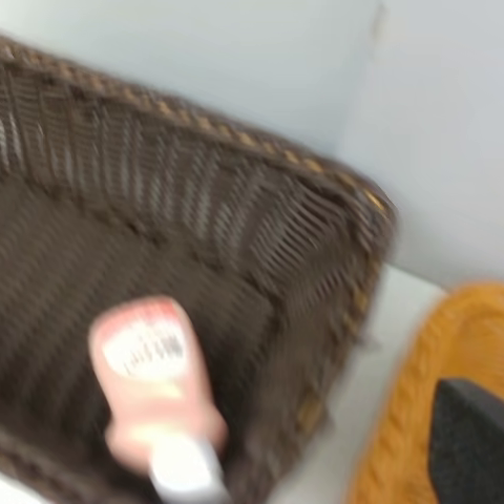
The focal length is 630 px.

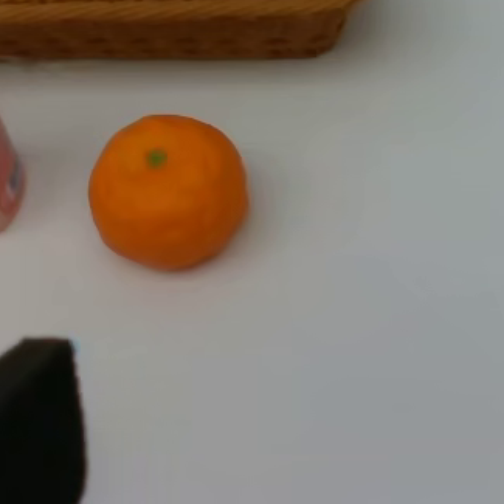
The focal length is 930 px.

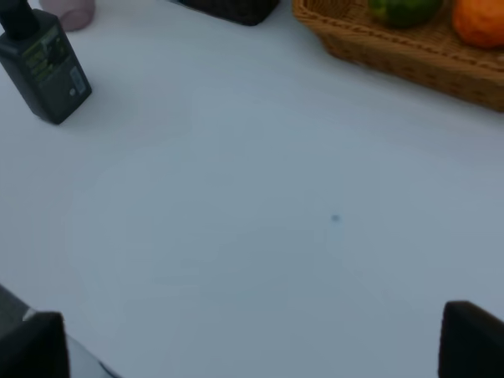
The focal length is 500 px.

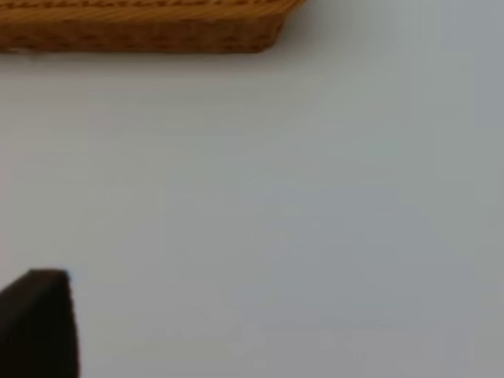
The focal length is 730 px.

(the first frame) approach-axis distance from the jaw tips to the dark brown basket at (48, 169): 0.306 metres
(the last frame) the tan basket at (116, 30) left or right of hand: left
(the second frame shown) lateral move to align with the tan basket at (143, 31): 0.136 metres to the left
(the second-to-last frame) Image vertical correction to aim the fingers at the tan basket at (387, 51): up
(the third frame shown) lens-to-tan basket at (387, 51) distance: 0.484 metres
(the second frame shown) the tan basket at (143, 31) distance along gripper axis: 0.394 metres
